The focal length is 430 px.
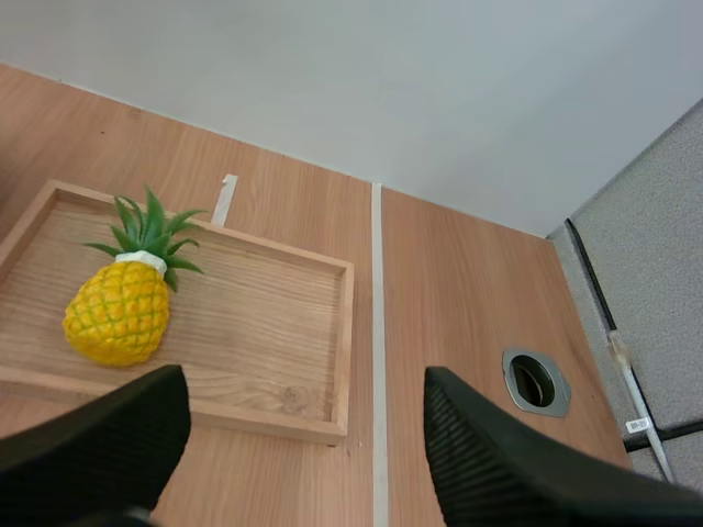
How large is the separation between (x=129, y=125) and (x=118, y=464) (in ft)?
1.413

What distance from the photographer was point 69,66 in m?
0.415

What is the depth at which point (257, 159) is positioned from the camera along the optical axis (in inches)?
18.42

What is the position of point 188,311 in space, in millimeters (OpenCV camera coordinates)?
(-129, 34, 330)

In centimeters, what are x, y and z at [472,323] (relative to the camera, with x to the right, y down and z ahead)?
(12.5, 5.8, 44.7)

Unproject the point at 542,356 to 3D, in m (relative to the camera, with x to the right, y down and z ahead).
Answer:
(0.200, 0.094, 0.451)

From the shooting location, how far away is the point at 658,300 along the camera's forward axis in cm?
44.0

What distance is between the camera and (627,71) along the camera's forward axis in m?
0.407

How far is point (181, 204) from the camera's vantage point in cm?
39.6

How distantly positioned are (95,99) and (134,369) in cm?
30.2

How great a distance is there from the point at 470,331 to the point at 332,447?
196 millimetres

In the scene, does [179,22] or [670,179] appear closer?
[179,22]

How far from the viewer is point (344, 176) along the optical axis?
506 mm

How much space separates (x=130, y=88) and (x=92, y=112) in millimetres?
44

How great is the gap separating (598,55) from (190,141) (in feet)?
1.345

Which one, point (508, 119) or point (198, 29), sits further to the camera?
point (508, 119)

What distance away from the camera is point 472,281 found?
48.5cm

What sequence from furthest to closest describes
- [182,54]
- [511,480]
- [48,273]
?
[182,54] > [48,273] > [511,480]

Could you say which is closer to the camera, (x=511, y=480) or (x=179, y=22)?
(x=511, y=480)

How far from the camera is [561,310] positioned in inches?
20.32

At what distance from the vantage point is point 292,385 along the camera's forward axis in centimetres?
32.7

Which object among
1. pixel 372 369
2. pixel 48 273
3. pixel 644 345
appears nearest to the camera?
pixel 48 273

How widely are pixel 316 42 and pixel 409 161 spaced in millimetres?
167
